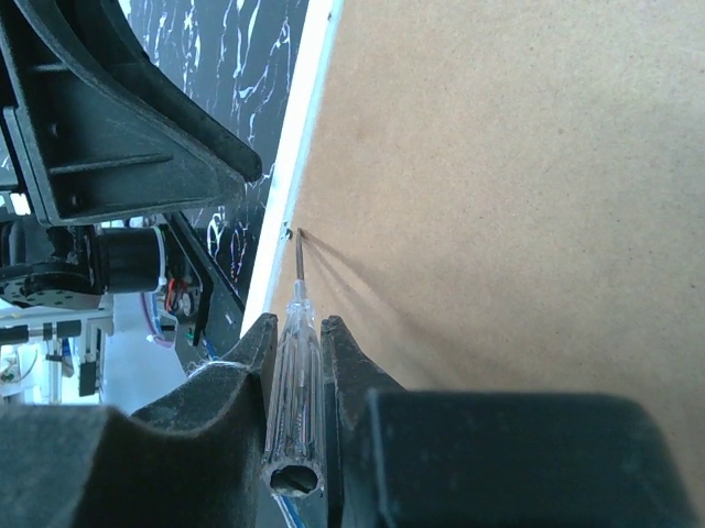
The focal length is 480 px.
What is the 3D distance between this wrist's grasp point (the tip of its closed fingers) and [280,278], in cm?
9.4

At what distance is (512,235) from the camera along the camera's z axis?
0.132 m

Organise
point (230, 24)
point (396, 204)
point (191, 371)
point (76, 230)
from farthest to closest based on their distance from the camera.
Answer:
point (191, 371)
point (76, 230)
point (230, 24)
point (396, 204)

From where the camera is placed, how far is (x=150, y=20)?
0.501 m

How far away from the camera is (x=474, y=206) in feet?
0.465

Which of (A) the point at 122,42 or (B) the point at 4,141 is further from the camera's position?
(A) the point at 122,42

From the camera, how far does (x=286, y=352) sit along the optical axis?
0.136 meters

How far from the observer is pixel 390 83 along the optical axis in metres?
0.168

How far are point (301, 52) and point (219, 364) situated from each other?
0.157 metres

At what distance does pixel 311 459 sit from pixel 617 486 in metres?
0.070

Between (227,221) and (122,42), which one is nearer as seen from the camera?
(122,42)

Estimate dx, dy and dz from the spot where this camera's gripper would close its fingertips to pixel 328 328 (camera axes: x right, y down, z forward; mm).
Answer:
(10, -2, -21)

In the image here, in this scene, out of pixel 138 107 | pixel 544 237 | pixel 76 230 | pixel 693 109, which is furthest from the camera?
pixel 76 230

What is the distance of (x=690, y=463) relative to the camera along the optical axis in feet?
0.328

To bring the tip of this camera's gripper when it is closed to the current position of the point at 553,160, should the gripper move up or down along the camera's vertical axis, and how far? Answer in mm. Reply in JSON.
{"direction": "up", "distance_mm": 45}

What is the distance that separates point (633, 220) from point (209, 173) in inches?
6.48

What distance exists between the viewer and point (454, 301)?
14.9 centimetres

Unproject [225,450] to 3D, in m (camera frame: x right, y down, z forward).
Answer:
(-0.018, 0.026, 0.065)

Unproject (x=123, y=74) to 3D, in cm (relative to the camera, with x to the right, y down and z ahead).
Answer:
(-10.8, -8.9, 21.8)

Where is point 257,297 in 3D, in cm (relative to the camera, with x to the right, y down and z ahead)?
(-5.3, 1.8, 25.9)

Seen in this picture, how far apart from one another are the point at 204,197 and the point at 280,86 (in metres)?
0.099

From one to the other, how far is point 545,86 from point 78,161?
0.180 m

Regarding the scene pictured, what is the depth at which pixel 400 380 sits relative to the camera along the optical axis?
17.0cm

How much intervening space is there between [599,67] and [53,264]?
1.245 ft

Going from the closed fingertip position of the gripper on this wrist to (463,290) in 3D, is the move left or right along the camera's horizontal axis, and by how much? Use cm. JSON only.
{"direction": "right", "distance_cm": 5.0}

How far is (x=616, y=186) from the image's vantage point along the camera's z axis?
4.33 inches

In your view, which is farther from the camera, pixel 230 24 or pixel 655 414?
pixel 230 24
